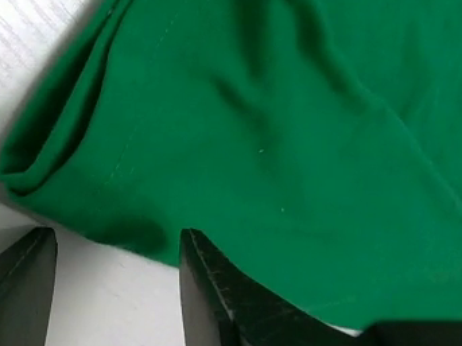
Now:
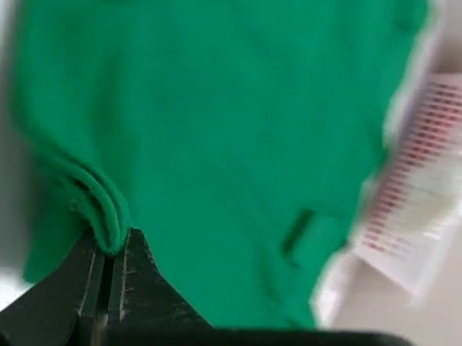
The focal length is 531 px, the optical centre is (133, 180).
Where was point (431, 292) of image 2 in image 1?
out of view
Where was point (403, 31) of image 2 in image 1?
out of view
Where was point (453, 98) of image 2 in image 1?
out of view
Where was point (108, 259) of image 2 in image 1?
on the gripper
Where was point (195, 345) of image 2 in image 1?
on the gripper
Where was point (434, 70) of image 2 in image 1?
out of view
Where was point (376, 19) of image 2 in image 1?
out of view
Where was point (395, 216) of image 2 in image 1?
out of view
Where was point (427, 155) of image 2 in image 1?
out of view
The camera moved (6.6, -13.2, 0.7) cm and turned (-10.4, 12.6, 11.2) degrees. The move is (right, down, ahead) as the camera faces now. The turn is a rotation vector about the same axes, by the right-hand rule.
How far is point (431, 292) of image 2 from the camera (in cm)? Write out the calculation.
In image 1: out of view, so can't triangulate
Depth ≈ 88.9 cm
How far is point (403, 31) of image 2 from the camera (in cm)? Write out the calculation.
In image 1: out of view, so can't triangulate
Depth ≈ 47.5 cm
